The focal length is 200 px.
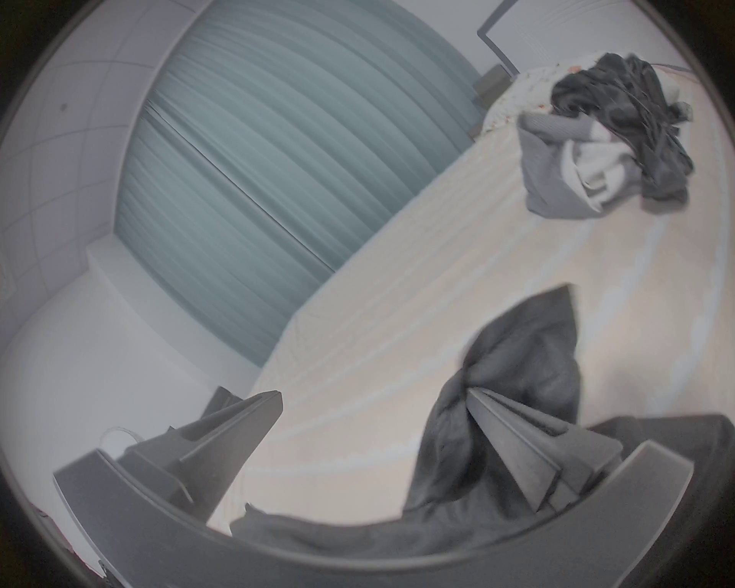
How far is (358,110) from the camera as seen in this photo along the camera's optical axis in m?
0.93

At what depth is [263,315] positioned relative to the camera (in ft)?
5.83

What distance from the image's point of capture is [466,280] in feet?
0.82

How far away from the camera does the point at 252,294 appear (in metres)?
1.65

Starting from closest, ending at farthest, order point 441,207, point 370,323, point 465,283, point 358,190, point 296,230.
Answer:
point 465,283 → point 370,323 → point 441,207 → point 358,190 → point 296,230

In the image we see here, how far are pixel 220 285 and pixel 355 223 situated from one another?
137.7 cm

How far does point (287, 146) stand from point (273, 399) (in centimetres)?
146.3

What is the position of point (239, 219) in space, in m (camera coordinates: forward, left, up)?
(1.302, 0.977, 0.568)

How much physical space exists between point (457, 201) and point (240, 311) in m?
2.02

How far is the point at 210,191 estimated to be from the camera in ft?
3.80

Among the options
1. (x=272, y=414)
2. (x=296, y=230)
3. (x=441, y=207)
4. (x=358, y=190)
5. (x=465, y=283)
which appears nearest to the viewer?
(x=272, y=414)

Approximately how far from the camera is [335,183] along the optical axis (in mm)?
1176

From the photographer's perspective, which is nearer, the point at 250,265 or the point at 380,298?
the point at 380,298

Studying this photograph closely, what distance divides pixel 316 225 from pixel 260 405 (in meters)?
1.40

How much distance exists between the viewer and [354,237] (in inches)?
53.27

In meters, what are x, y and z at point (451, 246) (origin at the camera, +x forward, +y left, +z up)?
(0.340, -0.153, 0.086)

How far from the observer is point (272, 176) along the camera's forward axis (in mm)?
1143

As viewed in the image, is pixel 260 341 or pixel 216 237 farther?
pixel 260 341

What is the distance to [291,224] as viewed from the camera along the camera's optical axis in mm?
1323

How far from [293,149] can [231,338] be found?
200.2 centimetres

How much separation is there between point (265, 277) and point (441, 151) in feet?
5.32

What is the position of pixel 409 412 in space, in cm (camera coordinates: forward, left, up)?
(18.3, -4.3, -12.1)

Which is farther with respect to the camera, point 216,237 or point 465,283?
point 216,237
